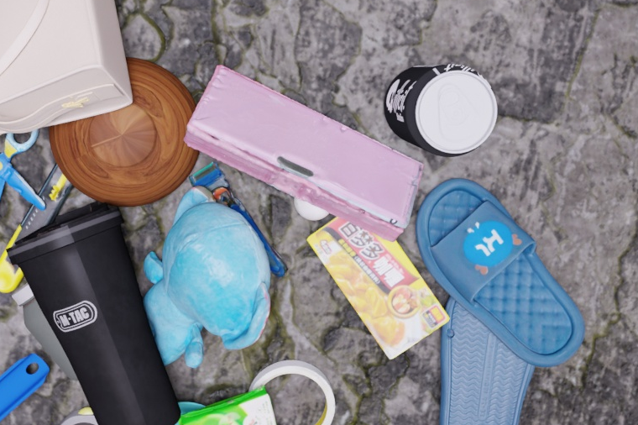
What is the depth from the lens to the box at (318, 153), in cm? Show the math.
Edge pixels: (197, 102), (412, 206)
Physical size across the view ≈ 23.2 cm
Size in pixels = √((412 - 197)² + (206 - 102)²) = 239 px
Focal length ≈ 770 px
Distance from the camera = focal length × physical size / size in pixels = 770 × 23.2 / 239 = 74.7 cm
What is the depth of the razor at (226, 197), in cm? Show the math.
Edge pixels: (202, 166), (278, 277)
Physical size across the view ≈ 13.7 cm
Size in pixels = √((278 - 202)² + (277 - 166)²) = 135 px
Distance from the camera = focal length × physical size / size in pixels = 770 × 13.7 / 135 = 78.1 cm
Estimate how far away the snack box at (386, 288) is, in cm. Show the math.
Edge pixels: (335, 217), (421, 340)
Physical size across the view ≈ 15.3 cm
Size in pixels = √((421 - 335)² + (340 - 217)²) = 150 px
Distance from the camera = focal length × physical size / size in pixels = 770 × 15.3 / 150 = 78.5 cm
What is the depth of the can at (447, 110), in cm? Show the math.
Edge pixels: (384, 109), (498, 109)
Physical size across the view ≈ 10.6 cm
Size in pixels = 498 - 384 = 114 px
Distance from the camera = focal length × physical size / size in pixels = 770 × 10.6 / 114 = 71.6 cm
